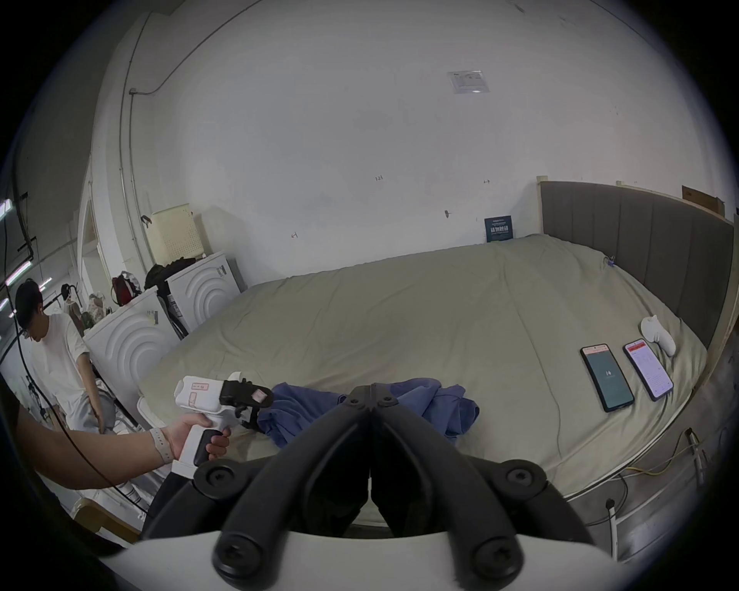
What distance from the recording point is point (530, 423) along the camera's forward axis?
24.4 cm

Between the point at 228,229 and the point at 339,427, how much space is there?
1.892 meters

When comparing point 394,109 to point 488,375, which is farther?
point 394,109

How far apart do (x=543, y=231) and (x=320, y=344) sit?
4.288 ft

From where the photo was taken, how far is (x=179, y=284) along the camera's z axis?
1016mm

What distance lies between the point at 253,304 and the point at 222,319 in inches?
7.63

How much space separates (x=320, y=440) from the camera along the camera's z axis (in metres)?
0.063

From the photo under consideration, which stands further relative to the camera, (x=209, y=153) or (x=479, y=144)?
(x=209, y=153)

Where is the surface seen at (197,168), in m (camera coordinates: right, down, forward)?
(-1.464, -1.080, 1.262)

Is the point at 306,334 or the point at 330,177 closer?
the point at 306,334

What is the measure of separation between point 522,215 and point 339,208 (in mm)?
1123

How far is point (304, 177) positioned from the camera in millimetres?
1206

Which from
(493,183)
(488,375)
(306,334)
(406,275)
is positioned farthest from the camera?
(493,183)

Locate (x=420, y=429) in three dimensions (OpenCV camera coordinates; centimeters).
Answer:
(1.9, 4.9, 6.9)

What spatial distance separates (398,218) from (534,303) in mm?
922

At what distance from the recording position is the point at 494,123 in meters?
0.847

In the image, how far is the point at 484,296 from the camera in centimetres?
59.5

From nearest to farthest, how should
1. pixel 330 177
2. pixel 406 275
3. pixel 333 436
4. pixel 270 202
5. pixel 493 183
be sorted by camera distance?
pixel 333 436 → pixel 406 275 → pixel 493 183 → pixel 330 177 → pixel 270 202

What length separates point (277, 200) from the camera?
4.269 ft

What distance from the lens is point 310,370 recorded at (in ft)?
1.657

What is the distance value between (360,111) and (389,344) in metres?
1.266

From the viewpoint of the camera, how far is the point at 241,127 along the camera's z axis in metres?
1.083

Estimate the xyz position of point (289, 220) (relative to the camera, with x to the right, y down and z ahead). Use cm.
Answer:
(-54.0, -50.6, 135.4)
